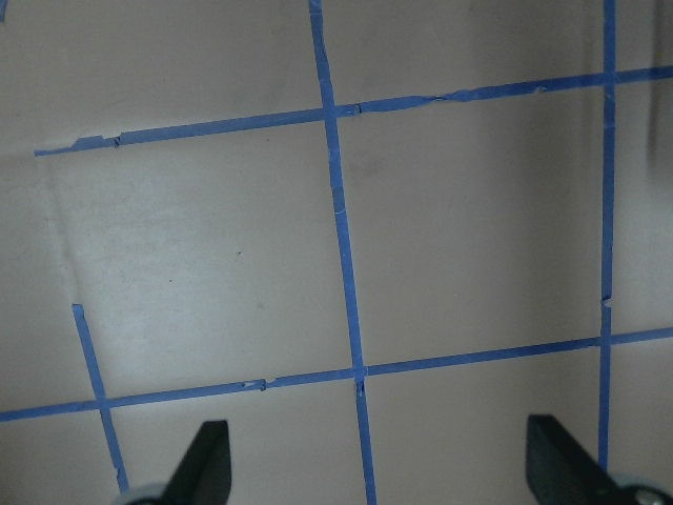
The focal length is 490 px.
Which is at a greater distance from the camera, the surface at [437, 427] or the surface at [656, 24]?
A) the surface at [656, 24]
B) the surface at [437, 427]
B
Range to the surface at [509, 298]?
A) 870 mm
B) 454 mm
B
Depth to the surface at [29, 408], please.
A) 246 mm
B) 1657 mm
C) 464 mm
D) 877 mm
C
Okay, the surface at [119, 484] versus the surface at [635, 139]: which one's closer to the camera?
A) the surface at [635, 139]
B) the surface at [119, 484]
A
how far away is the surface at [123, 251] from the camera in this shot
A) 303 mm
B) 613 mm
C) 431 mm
C
